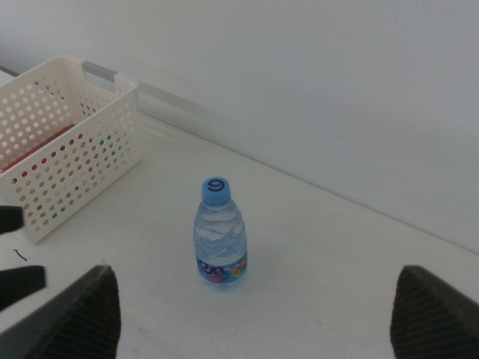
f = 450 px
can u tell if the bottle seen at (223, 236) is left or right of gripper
left

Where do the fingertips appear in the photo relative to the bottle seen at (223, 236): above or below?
below

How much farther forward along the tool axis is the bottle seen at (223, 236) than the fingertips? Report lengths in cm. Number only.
35.2

